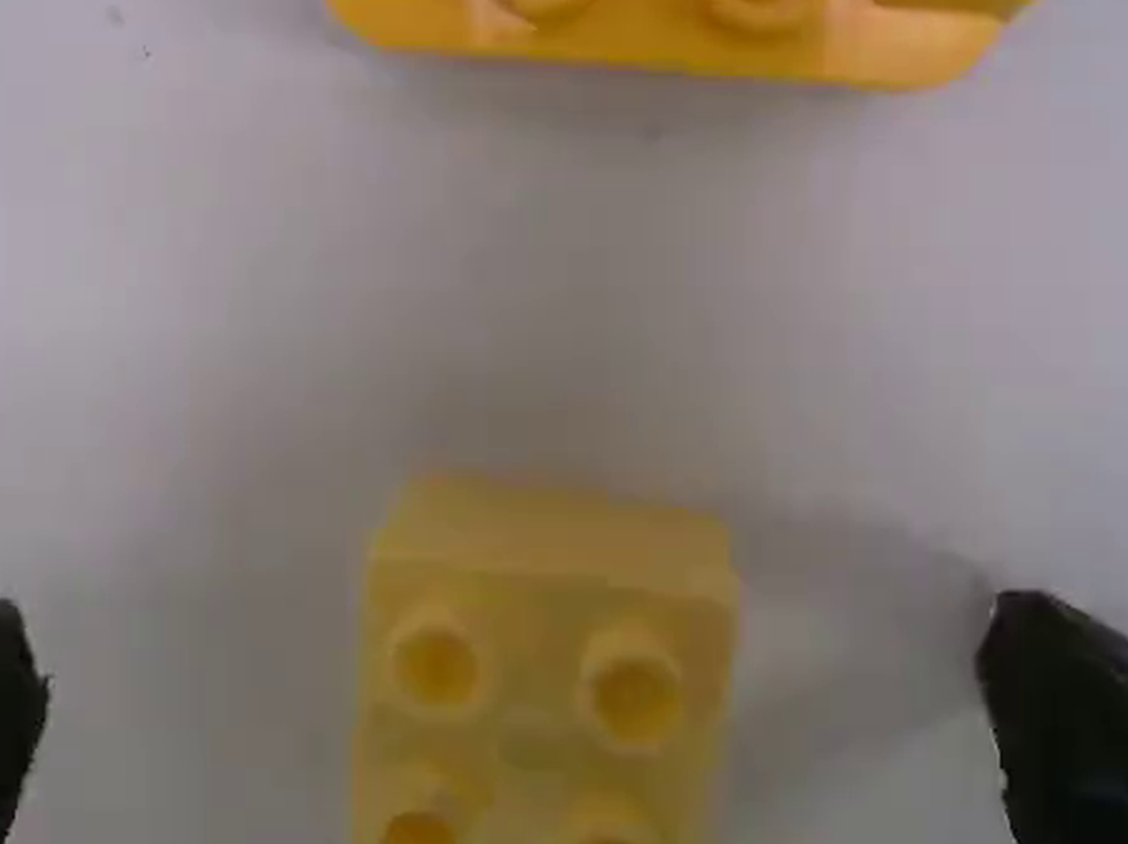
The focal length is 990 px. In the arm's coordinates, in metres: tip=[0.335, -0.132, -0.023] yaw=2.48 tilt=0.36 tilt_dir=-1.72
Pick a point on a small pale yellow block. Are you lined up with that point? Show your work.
Small pale yellow block: pixel (538, 692)
Where the gripper would land: (513, 651)
Offset right in the image ≈ 0.005 m
Offset up in the image ≈ 0.004 m
Image right, in the arm's axes = (cos(yaw), sin(yaw)) = (cos(2.48), sin(2.48)) = (-0.789, 0.614)
Image up, in the arm's axes = (-sin(yaw), cos(yaw)) = (-0.614, -0.789)
Move = offset right * image right + offset up * image up = 0.005 * (-0.789, 0.614) + 0.004 * (-0.614, -0.789) = (-0.006, 0.000) m
Goal = tip + move = (0.335, -0.132) + (-0.006, 0.000) = (0.329, -0.132) m
Length of the move = sqrt((-0.006)^2 + 0.000^2) = 0.006 m
Lined up (within 0.02 m)? 0.006 < 0.02, so yes
